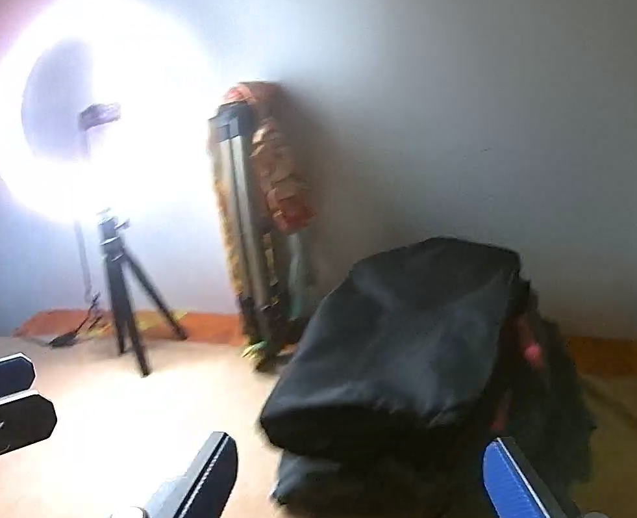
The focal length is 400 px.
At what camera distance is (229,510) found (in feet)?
0.96

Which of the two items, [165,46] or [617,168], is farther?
[165,46]

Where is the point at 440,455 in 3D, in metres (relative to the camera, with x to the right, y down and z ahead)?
(0.076, 0.122, 0.223)

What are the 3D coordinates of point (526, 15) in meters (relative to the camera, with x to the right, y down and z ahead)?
(0.199, -0.261, 0.317)

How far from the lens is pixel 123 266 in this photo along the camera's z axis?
1.552ft

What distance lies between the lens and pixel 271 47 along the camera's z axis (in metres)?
0.41

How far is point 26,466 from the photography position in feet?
1.12

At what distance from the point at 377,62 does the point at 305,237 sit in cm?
21.2

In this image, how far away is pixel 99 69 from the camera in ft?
1.47

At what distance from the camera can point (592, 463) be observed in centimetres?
27.4

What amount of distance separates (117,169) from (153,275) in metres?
0.18

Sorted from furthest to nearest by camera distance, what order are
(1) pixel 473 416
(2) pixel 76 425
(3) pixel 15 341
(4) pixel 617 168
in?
(3) pixel 15 341
(2) pixel 76 425
(4) pixel 617 168
(1) pixel 473 416

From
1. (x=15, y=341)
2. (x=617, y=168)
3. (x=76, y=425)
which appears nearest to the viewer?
(x=617, y=168)

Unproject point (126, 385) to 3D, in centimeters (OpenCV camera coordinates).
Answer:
(-25.6, 15.3, 46.7)

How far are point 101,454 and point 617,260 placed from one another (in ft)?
2.06

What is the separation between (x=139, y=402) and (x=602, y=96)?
0.63 metres

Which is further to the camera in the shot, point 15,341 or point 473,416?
point 15,341

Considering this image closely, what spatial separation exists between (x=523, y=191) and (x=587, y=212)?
7.9 centimetres

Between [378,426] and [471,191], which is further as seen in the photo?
[471,191]

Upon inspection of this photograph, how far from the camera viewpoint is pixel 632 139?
32.3 centimetres

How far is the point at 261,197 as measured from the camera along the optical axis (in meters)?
0.43

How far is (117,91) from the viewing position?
0.46 meters

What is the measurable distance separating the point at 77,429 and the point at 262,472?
0.26 metres
